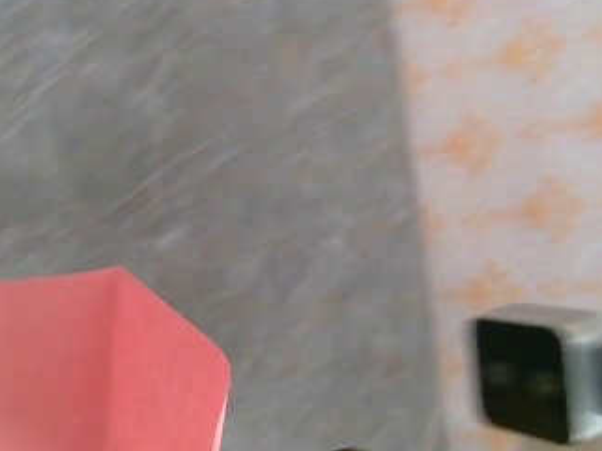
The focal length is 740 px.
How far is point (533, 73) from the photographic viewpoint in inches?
27.37

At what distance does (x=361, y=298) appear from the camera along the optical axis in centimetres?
55.8

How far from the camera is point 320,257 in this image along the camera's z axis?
508 millimetres

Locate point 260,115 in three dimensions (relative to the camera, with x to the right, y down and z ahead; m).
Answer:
(-0.026, -0.068, 0.461)

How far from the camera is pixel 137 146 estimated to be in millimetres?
356

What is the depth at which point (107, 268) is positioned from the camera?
1.076 feet

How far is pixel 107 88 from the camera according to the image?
1.122 feet

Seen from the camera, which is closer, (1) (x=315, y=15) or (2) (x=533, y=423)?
(2) (x=533, y=423)

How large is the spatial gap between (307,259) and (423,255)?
0.21m

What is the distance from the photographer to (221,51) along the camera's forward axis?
0.43 metres

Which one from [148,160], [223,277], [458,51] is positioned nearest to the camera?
[148,160]

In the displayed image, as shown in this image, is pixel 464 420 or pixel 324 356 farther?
pixel 464 420

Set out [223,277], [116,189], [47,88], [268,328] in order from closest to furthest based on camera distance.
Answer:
[47,88] < [116,189] < [223,277] < [268,328]

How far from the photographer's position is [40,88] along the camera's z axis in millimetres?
305

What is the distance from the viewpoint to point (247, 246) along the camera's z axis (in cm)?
43.2

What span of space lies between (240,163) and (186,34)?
0.263 ft

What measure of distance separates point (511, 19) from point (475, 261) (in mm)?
222

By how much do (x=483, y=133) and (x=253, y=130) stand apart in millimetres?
334

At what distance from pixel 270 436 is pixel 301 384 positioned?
0.162ft

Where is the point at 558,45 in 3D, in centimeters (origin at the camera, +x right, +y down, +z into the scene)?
(22.1, -15.6, 68.5)

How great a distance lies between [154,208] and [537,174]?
0.44m

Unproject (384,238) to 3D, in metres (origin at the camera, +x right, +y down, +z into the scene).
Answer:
(0.065, 0.011, 0.605)

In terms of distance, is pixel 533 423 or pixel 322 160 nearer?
pixel 533 423
